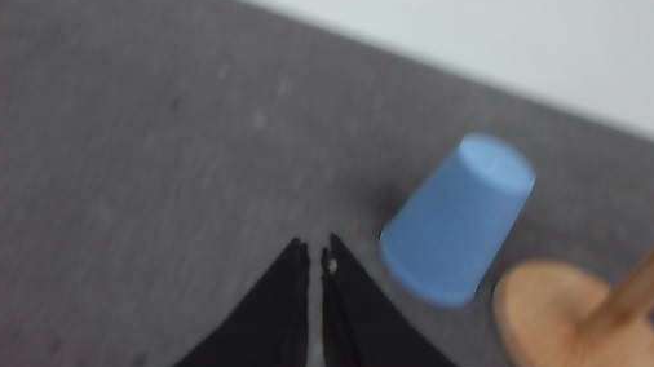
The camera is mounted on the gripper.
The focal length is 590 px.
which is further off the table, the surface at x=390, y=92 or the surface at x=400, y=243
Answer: surface at x=400, y=243
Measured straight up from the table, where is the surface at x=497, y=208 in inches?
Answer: 3.6
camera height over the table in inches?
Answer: 12.2
